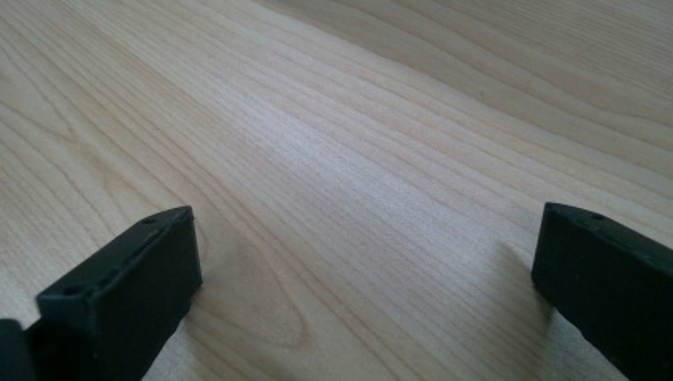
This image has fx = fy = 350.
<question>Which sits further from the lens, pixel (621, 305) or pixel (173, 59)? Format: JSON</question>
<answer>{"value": "pixel (173, 59)"}</answer>
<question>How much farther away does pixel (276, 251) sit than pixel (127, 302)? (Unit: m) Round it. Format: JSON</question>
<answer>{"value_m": 0.04}</answer>
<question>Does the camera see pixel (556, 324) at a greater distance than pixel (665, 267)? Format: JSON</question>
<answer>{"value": true}</answer>
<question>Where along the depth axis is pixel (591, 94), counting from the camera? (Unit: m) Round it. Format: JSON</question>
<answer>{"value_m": 0.13}</answer>
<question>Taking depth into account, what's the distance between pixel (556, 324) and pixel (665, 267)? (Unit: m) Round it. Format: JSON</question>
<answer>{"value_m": 0.04}</answer>
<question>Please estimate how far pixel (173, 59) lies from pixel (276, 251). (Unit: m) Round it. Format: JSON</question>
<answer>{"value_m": 0.09}</answer>
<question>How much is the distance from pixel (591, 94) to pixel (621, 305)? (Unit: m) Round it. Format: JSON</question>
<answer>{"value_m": 0.10}</answer>
